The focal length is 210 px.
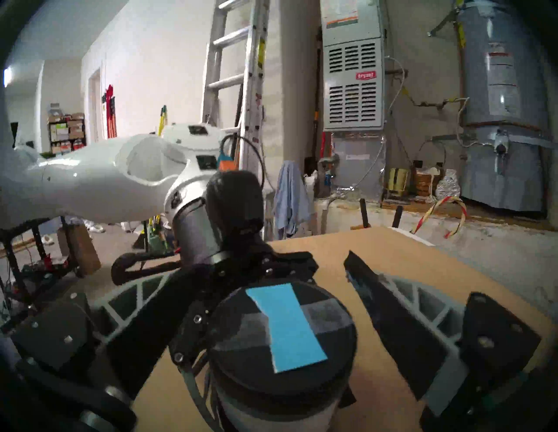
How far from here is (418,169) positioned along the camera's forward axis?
1376 mm

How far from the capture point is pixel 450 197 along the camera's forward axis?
0.942m

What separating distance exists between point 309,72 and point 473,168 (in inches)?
53.62

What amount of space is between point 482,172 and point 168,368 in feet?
5.332

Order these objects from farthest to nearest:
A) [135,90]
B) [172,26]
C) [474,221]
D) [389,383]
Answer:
[135,90] > [172,26] > [474,221] > [389,383]

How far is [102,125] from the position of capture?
3.346 meters

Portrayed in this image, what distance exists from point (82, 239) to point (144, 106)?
1.736 meters

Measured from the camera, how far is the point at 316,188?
1.543m

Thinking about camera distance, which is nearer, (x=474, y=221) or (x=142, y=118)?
(x=474, y=221)

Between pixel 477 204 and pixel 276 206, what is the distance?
4.256ft

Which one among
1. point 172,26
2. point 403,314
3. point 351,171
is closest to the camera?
point 403,314

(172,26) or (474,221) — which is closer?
(474,221)

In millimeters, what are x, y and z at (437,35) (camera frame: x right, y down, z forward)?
(1322, -1428, 1304)

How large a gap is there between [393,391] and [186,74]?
2.463 meters

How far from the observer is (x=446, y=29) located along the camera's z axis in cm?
123.9

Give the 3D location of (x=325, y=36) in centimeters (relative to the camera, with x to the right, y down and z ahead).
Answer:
(30.0, -105.1, 113.9)

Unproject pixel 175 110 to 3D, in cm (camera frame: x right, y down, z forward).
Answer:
(-103.3, -103.3, 206.0)

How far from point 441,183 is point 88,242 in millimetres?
2737

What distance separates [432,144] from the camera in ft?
4.908

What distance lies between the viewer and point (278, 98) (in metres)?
1.385

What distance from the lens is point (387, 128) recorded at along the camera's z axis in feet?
4.149

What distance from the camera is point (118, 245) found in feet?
7.030

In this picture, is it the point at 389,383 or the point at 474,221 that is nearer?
the point at 389,383
